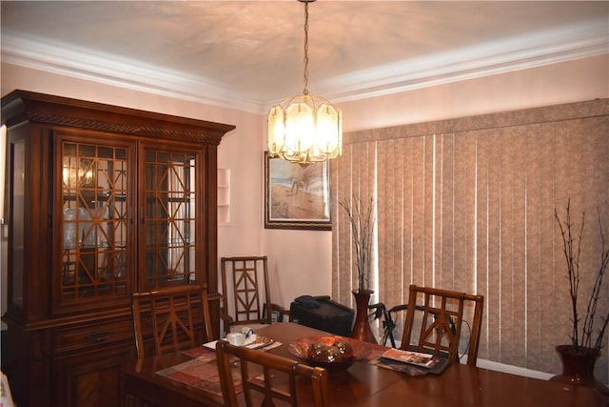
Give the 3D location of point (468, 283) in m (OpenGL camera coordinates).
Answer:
(1.17, -0.57, -3.35)

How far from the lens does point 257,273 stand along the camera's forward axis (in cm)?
468

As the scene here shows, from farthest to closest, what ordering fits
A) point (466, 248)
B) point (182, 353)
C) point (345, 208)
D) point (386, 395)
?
point (345, 208) → point (466, 248) → point (182, 353) → point (386, 395)

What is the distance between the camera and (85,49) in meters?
3.31

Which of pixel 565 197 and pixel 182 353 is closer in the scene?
pixel 182 353

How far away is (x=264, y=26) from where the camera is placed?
9.53ft

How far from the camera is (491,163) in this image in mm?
3268

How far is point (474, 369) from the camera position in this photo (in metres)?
2.07

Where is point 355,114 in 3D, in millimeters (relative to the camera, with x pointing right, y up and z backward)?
(448, 779, -4117)

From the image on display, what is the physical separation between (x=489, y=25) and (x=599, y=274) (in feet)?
5.41

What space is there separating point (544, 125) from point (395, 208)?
122cm

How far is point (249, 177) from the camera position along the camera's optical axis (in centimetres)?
474

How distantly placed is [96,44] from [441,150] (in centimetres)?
257

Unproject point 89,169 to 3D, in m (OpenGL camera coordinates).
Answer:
(-1.41, 0.23, -3.07)

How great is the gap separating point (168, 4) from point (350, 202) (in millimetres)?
2152

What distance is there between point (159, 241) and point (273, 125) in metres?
1.52

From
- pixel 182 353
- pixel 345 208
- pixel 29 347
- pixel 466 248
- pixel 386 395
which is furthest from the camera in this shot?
pixel 345 208

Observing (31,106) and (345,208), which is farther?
(345,208)

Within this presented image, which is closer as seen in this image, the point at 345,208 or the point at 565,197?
the point at 565,197

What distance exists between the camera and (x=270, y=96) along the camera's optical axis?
15.0ft

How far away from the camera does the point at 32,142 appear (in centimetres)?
281

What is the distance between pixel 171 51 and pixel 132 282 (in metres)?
1.67

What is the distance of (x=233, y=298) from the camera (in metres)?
4.51
